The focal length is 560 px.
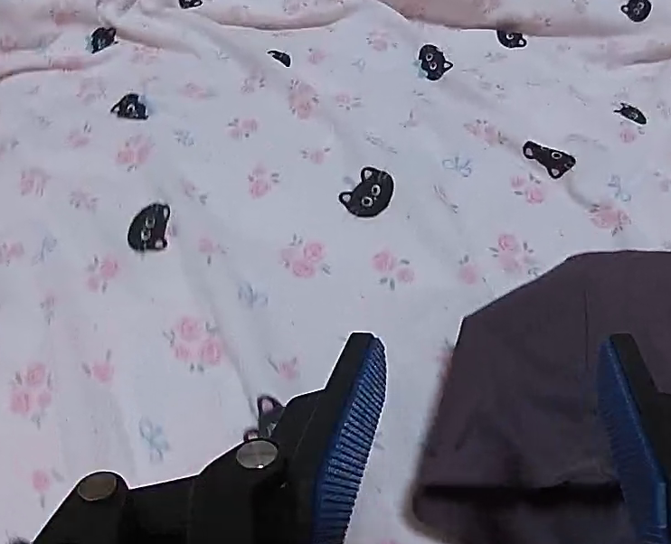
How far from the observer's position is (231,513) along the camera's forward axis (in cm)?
7.1

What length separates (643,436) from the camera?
0.246ft

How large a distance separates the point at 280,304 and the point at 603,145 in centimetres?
24.6

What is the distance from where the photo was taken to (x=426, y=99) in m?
0.366

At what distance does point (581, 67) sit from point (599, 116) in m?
0.083

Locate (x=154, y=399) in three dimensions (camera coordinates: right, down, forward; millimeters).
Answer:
(-81, 56, 230)

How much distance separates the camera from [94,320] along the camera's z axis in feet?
0.821

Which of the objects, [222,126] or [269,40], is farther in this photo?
[269,40]

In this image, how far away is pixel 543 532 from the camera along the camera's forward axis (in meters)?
0.178

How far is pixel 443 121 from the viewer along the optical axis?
35.3 cm

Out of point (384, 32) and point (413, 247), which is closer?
point (413, 247)

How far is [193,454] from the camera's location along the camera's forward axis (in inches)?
8.52

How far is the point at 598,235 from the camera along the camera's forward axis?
0.292 m

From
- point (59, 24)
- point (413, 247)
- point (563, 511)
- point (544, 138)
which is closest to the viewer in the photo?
point (563, 511)

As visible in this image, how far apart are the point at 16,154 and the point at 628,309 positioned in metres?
0.366

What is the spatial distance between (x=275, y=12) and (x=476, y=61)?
17.4cm

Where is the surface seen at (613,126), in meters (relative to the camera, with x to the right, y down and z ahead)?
(0.201, -0.106, 0.360)

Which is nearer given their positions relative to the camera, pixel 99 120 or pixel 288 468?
pixel 288 468

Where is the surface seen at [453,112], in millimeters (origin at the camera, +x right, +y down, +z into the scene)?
(77, -107, 358)

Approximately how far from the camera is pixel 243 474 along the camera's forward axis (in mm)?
79

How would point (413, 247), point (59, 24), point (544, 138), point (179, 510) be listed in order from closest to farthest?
point (179, 510), point (413, 247), point (544, 138), point (59, 24)

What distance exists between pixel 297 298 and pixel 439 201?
0.101 m

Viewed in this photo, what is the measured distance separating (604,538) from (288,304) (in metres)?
0.170
